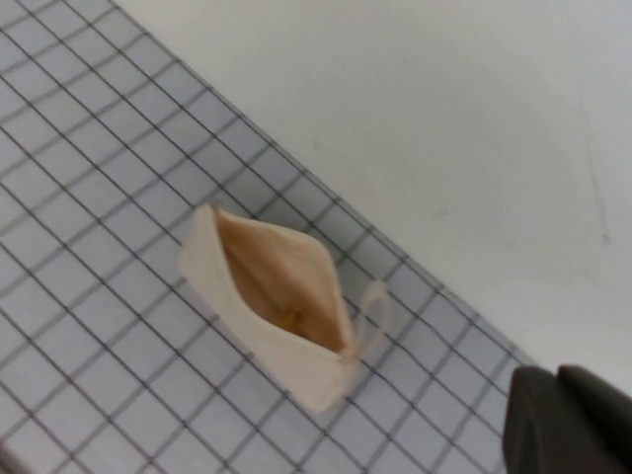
Operator: Are the camera and the spot located at column 272, row 307 more than 1.2 m apart? Return a boolean.
Robot: False
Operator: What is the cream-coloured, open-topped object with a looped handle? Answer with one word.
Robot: Bag
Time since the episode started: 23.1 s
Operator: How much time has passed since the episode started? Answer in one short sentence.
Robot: 23.1 seconds have passed since the episode started.
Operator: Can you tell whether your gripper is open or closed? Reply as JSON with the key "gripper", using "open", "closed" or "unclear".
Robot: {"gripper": "unclear"}
Operator: Give me the direct distance from the surface at column 433, row 75 to the spot located at column 272, row 307. I need it in m. Roughly is fine.
Robot: roughly 0.25 m
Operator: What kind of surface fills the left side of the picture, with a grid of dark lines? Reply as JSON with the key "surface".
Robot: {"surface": "tiles"}
Operator: From the camera's point of view, which is nearer: the surface at column 219, row 236 or the surface at column 581, row 82?
Robot: The surface at column 581, row 82 is nearer.
Operator: Of the surface at column 131, row 177 and the surface at column 433, row 75, which one is farther from the camera?
Robot: It would be the surface at column 131, row 177.
